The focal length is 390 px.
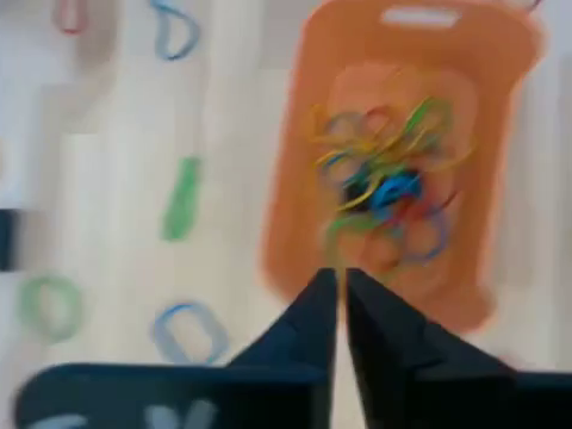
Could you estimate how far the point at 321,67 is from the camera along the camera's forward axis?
0.275 m

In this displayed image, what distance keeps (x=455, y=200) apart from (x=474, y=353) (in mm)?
249

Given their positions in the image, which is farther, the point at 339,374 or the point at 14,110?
the point at 14,110

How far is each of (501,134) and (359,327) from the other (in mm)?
230

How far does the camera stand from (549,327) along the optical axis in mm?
275

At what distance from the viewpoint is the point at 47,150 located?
36.7 centimetres

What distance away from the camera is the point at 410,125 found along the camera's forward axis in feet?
0.967

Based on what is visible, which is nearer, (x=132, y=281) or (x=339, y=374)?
(x=339, y=374)

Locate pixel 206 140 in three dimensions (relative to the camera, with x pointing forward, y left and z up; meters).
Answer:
(0.335, 0.068, 0.064)

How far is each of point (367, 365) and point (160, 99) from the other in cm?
32.6

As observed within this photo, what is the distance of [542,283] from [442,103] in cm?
15.2

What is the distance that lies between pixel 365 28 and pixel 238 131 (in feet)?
0.425

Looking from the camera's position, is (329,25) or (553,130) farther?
(553,130)

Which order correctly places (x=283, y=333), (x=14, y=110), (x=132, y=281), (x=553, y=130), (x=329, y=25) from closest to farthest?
(x=283, y=333) → (x=329, y=25) → (x=553, y=130) → (x=132, y=281) → (x=14, y=110)

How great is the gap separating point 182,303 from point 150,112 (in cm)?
17.1

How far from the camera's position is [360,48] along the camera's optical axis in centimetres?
28.0

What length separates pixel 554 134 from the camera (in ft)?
0.923

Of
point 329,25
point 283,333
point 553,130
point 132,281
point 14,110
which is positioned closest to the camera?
point 283,333

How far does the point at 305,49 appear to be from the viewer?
0.246 m

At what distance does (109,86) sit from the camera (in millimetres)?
357

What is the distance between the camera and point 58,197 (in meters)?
0.362

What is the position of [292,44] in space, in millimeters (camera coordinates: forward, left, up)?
(325, -6, 142)

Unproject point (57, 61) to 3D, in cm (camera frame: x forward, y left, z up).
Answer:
(36.9, 21.7, 14.6)
